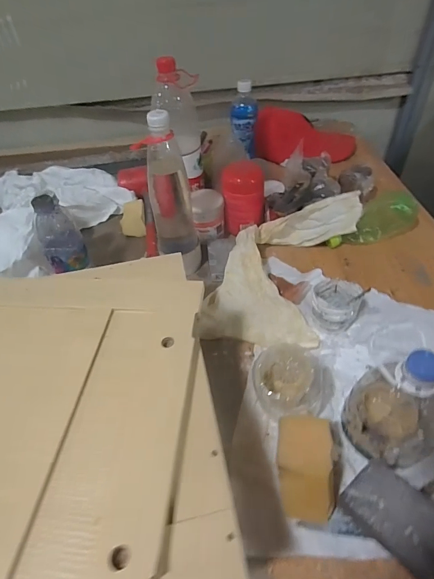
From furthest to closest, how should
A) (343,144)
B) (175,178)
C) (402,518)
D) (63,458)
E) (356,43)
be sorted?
(356,43), (343,144), (175,178), (402,518), (63,458)

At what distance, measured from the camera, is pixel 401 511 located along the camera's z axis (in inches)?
14.21

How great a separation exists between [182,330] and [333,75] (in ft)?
3.638

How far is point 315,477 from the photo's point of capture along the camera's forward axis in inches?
13.51

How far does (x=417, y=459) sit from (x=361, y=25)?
1.162 metres

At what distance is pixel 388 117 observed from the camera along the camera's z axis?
112.2cm

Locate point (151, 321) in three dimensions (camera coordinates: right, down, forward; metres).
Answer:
(-0.078, 0.039, 0.409)

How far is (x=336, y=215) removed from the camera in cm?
66.7

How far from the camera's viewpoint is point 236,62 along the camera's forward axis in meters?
1.158

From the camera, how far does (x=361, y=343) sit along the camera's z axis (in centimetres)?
53.3

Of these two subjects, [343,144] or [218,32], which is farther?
[218,32]

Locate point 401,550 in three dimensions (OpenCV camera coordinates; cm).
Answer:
(18.3, 26.0, 34.0)

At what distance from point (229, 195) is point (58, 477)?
0.528 meters

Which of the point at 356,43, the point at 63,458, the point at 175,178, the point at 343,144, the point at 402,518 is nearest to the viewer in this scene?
the point at 63,458

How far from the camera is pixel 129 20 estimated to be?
3.472 ft

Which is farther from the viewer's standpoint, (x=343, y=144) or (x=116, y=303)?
(x=343, y=144)

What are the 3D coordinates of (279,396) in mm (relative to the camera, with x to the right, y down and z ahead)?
(76, 131, 416)

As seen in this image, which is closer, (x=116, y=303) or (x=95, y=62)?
(x=116, y=303)

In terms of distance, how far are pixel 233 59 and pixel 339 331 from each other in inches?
41.24

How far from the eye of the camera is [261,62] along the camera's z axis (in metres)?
1.150

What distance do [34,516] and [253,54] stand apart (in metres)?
1.325

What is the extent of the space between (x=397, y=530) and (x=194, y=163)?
24.95 inches

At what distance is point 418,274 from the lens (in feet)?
2.048
